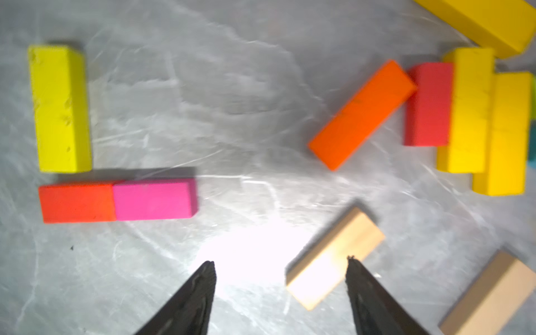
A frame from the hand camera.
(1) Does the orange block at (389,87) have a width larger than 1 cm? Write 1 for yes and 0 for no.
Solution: 1
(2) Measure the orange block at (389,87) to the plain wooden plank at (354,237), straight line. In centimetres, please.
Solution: 11.4 cm
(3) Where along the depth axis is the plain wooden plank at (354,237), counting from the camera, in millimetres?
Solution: 155 mm
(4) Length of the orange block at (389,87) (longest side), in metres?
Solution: 0.088 m
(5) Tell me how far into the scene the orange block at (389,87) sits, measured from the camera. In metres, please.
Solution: 0.144 m
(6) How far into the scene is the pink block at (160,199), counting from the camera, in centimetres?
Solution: 15.0 cm
